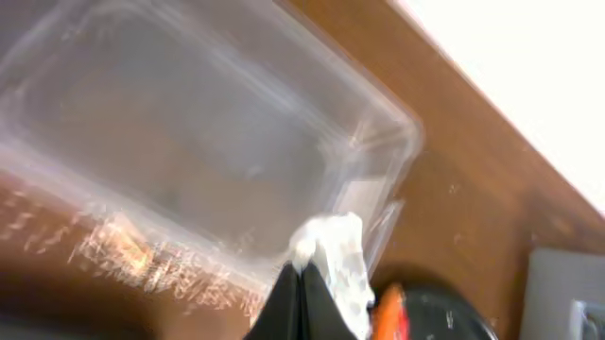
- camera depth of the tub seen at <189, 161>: 28.7 cm
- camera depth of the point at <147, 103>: 27.9 cm
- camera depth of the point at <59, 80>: 25.3 cm
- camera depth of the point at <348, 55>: 38.8 cm
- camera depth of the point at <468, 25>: 42.2 cm
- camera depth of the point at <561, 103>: 45.3 cm
